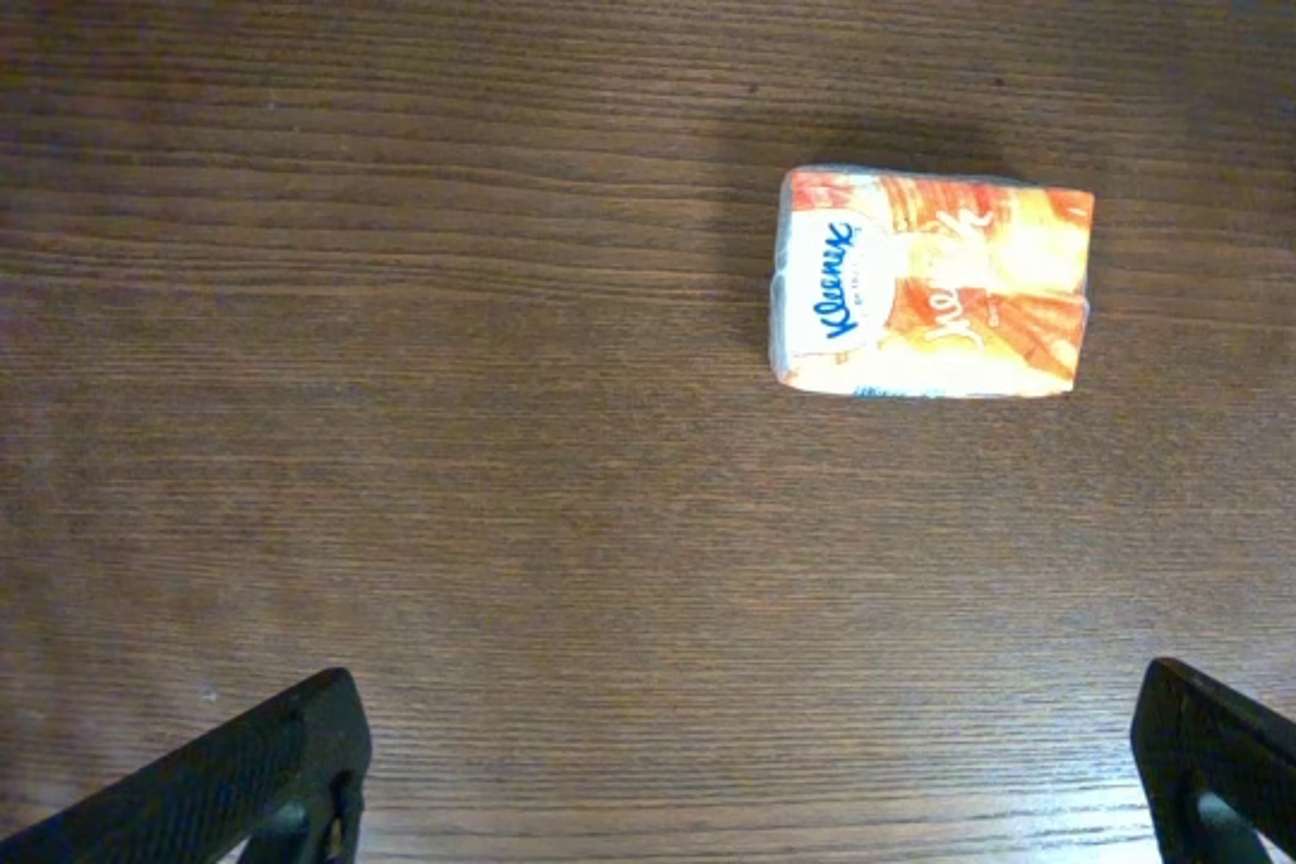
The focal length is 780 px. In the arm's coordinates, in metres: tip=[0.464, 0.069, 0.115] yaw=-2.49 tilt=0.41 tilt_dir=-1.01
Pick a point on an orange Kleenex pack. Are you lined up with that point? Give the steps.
Orange Kleenex pack: pixel (932, 284)
Where the gripper would land: (733, 532)
Offset right in the picture ≈ 0.047 m
Offset up in the picture ≈ 0.065 m
Picture right, in the arm's axes = (cos(yaw), sin(yaw)) = (cos(-2.49), sin(-2.49)) = (-0.795, -0.606)
Picture up, in the arm's axes = (-sin(yaw), cos(yaw)) = (0.606, -0.795)
Move = offset right * picture right + offset up * picture up = 0.047 * (-0.795, -0.606) + 0.065 * (0.606, -0.795) = (0.002, -0.080) m
New position = tip + move = (0.464, 0.069) + (0.002, -0.080) = (0.466, -0.011) m
Distance to move = sqrt(0.002^2 + (-0.080)^2) = 0.080 m
Lined up (within 0.02 m)? 0.080 >= 0.02, so no
